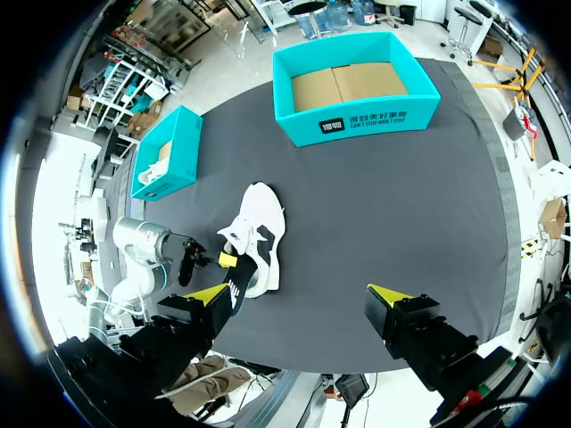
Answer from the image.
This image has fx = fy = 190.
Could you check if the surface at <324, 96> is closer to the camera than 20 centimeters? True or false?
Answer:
False
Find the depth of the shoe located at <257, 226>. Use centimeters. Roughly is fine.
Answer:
Approximately 43 centimeters.
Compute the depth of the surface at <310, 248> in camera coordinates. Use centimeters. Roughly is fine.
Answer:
It's 46 centimeters away.
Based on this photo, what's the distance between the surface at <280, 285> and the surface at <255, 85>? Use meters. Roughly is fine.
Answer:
It comes to 1.98 meters.
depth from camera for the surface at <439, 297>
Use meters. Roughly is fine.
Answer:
Somewhere near 0.34 meters.
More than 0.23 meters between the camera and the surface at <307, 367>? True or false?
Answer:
True
